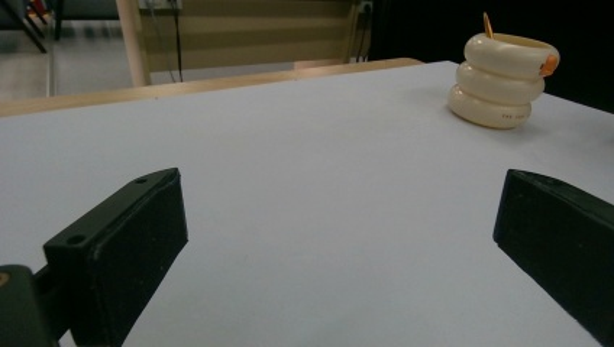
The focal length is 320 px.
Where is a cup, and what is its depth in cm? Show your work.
Position in the image: (509, 64)
Endpoints: (460, 65), (540, 93)
Size in the image = sqrt((540 - 460)^2 + (93 - 65)^2) = 85 px
True size ≈ 9.8 cm
Depth = focal length * true size / size in the image = 320 * 9.8 / 85 = 36.9 cm
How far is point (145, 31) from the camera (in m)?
1.331
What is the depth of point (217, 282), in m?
0.178
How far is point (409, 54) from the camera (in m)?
1.431
